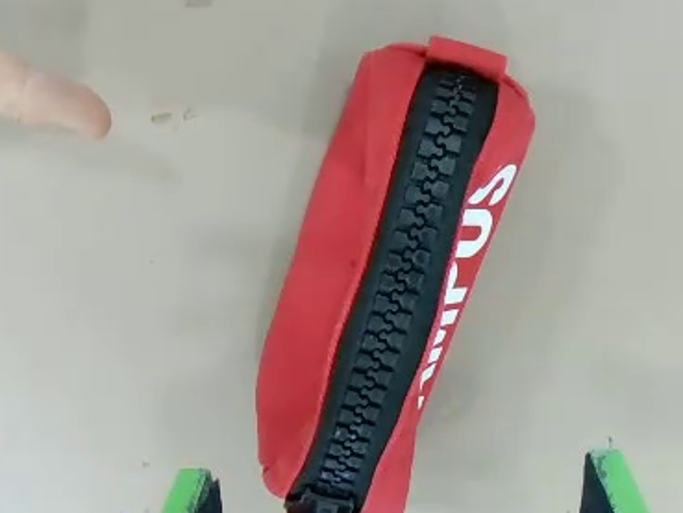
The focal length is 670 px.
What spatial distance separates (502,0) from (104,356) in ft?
0.895

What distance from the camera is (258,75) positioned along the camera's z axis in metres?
0.307

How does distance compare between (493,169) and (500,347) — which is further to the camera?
(500,347)

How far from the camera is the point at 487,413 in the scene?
34.9 cm

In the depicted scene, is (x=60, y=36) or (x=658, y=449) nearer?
(x=60, y=36)

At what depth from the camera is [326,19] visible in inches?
11.82

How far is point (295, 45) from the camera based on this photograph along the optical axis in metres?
0.303

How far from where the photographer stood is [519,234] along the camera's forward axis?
32.6 centimetres

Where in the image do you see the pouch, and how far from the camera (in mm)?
(395, 306), 231 mm

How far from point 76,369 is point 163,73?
16.5 cm

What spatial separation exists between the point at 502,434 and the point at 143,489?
0.208 metres

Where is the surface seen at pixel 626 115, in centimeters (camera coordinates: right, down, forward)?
(14.3, -7.1, 31.0)

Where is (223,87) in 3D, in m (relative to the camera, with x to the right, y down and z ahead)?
(-0.056, -0.080, 0.308)

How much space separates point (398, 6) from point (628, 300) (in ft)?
0.631

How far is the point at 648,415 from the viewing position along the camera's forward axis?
350 millimetres

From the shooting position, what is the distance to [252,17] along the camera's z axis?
0.300 meters

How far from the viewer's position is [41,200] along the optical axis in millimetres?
321
